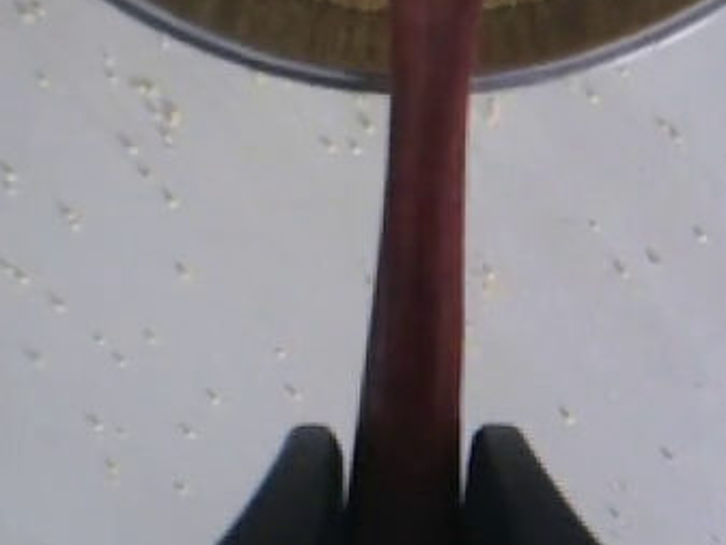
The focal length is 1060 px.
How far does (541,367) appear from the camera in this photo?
0.741 ft

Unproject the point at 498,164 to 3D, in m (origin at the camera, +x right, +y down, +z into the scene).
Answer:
(0.027, -0.021, 0.206)

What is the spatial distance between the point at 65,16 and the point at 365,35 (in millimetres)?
75

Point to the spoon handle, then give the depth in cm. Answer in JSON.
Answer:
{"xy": [421, 246], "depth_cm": 10.6}

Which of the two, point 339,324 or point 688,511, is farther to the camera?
point 688,511

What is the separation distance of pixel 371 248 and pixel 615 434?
7.0 cm

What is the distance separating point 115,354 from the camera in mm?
223

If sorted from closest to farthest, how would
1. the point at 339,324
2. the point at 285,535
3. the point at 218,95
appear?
1. the point at 285,535
2. the point at 218,95
3. the point at 339,324

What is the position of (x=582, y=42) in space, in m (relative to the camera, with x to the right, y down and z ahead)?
(0.029, -0.030, 0.136)

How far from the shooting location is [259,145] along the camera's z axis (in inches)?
8.01

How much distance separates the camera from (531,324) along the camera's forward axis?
221 mm

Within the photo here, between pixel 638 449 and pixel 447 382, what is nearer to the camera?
pixel 447 382

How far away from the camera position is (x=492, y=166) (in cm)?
20.6

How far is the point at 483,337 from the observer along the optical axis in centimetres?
22.2

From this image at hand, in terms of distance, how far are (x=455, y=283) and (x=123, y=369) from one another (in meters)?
0.131

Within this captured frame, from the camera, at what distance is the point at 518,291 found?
0.715 feet

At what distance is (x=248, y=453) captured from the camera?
23.3 cm

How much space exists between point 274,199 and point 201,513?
76mm
